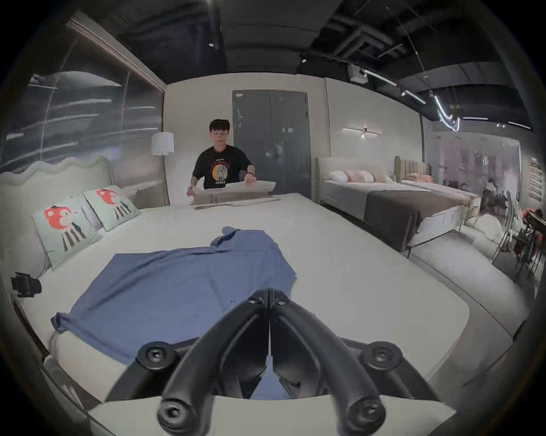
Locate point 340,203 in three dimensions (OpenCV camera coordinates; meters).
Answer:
(1.023, -0.235, 2.297)

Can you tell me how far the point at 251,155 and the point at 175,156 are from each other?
144.5 centimetres

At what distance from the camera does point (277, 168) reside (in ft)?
9.635

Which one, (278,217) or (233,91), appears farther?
(233,91)

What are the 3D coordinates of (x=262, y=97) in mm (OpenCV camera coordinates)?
(-199, -2267, 2461)

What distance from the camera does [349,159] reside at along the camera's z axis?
2920mm

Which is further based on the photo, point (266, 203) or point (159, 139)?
point (159, 139)

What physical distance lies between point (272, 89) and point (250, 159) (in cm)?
147.8

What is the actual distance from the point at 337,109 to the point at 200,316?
376.6 cm

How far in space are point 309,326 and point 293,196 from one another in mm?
1334

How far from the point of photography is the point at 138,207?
5.597 ft

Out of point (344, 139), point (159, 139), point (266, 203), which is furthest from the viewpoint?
point (344, 139)

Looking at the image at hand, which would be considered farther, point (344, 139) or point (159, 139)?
point (344, 139)

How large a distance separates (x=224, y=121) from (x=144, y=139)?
1594 mm

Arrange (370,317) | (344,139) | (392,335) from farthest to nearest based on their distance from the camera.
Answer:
(344,139) → (370,317) → (392,335)

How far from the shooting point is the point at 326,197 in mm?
2788

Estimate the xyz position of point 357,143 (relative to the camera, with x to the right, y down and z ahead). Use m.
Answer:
(1.835, -1.639, 2.971)

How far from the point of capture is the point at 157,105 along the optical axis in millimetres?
1973

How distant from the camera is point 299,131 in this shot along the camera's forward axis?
9.072 feet

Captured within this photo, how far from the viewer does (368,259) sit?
0.420 metres

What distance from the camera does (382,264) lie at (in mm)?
387

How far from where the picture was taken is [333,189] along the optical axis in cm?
252.2

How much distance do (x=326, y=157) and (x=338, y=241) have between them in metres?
2.793
